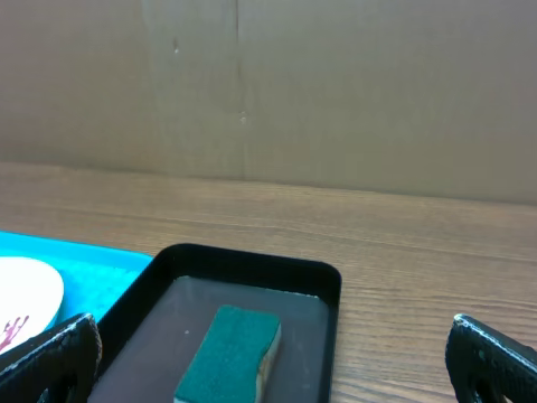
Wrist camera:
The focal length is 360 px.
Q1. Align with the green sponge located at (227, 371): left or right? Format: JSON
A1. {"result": "left"}

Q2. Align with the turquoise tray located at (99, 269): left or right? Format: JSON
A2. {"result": "left"}

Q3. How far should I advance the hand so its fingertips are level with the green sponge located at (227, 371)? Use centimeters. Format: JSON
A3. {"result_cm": 11.1}

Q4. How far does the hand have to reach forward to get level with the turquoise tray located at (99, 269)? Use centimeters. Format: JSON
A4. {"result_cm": 26.9}

